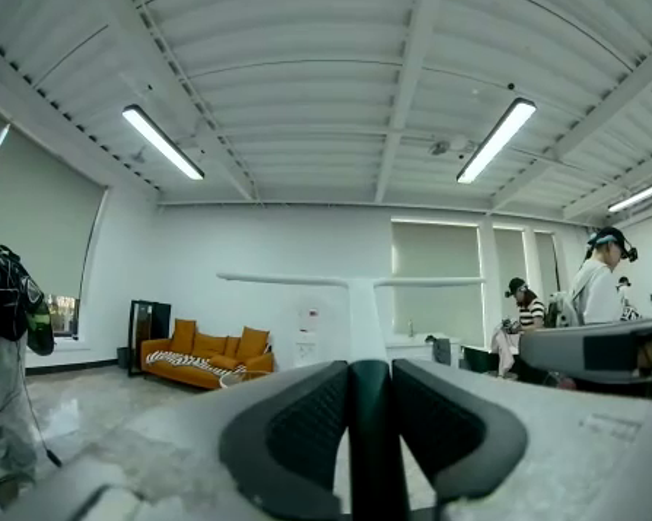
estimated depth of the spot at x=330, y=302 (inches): 109.6
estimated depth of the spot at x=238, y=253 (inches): 119.5
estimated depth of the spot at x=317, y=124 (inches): 69.7
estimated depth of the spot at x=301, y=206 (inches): 121.9
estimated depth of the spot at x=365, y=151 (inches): 82.7
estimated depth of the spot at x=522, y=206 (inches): 98.8
